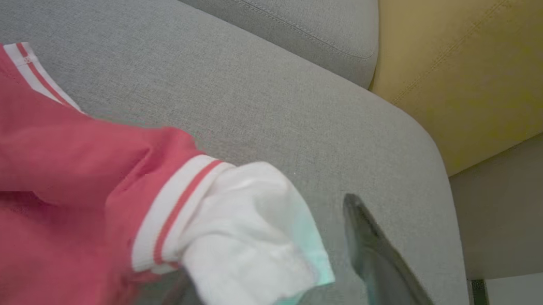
the spot at pixel <378, 178> range from camera = 27.9 centimeters
Distance (the spot at pixel <487, 180>, the spot at pixel <377, 71>) = 35.5 centimeters
viewer distance to the spot at pixel <121, 55> = 25.2 centimeters
